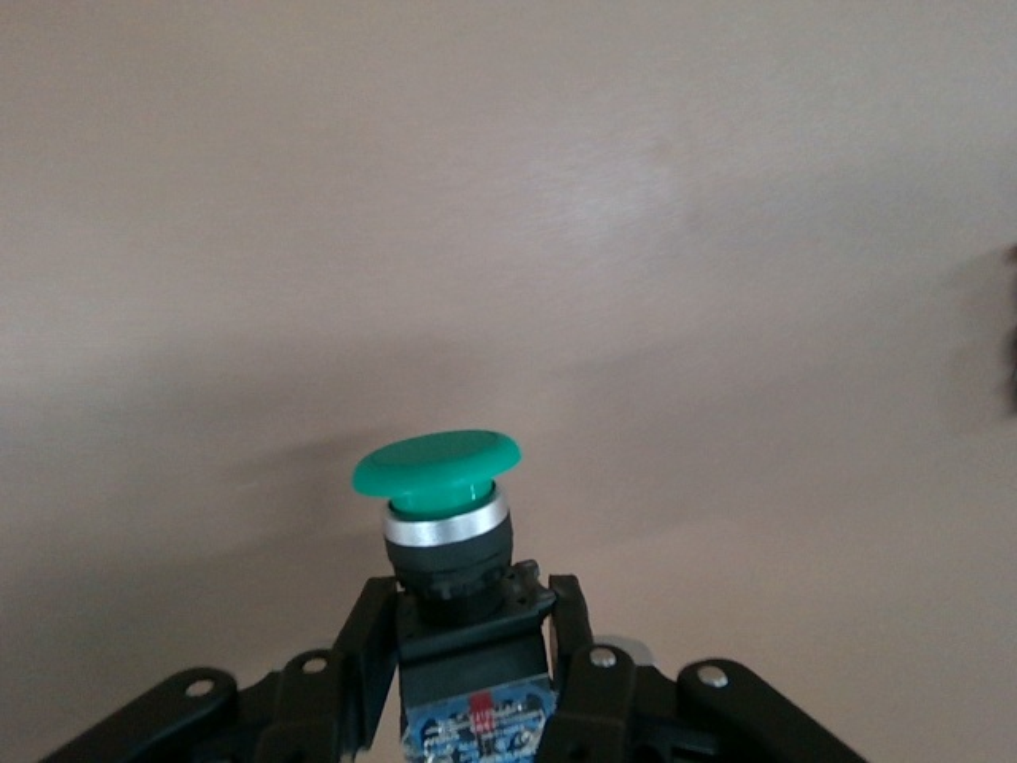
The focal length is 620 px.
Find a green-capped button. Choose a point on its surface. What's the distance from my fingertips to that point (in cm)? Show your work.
Where the fingertips would meet: pixel (471, 608), depth ~ 16.4 cm
Green-capped button: pixel (436, 476), depth ~ 12.8 cm
Ahead = object depth - fingertip depth = 12.8 - 16.4 = -3.6 cm
Right of the fingertips ~ -0.5 cm
Down from the fingertips ~ -4.1 cm
Total distance = sqrt(ahead**2 + right**2 + down**2) = sqrt((-3.6)**2 + (-0.5)**2 + (-4.1)**2) = 5.5 cm
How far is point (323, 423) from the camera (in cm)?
24.4
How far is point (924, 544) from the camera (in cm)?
29.1
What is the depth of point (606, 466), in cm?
26.3
